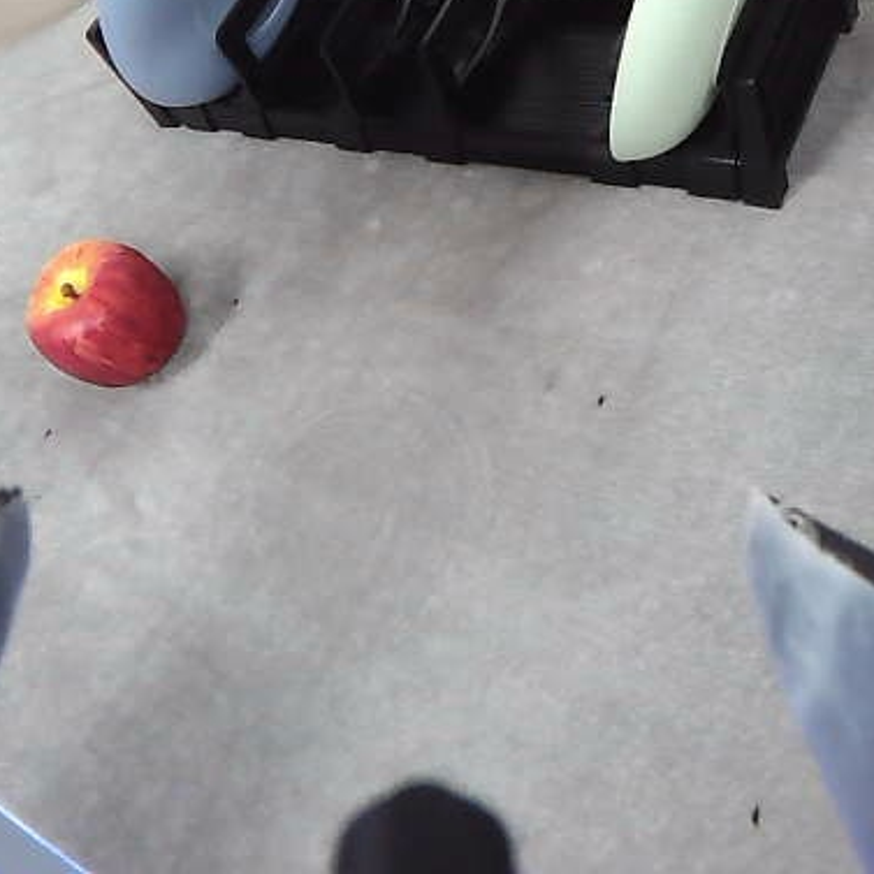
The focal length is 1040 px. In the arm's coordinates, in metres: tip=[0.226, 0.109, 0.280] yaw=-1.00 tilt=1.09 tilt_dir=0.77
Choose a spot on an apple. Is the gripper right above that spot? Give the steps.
Apple: pixel (107, 318)
Where the gripper would land: below the picture
Error right in the picture ≈ -0.234 m
Error up in the picture ≈ 0.250 m
Picture right, in the arm's axes = (cos(yaw), sin(yaw)) = (cos(-1.00), sin(-1.00)) = (0.540, -0.841)
Picture up, in the arm's axes = (-sin(yaw), cos(yaw)) = (0.841, 0.540)
Move = error right * picture right + error up * picture up = -0.234 * (0.540, -0.841) + 0.250 * (0.841, 0.540) = (0.084, 0.332) m
New position = tip + move = (0.226, 0.109) + (0.084, 0.332) = (0.310, 0.441) m
Distance to move = sqrt(0.084^2 + 0.332^2) = 0.342 m
Lined up (within 0.02 m)? 0.342 >= 0.02, so no
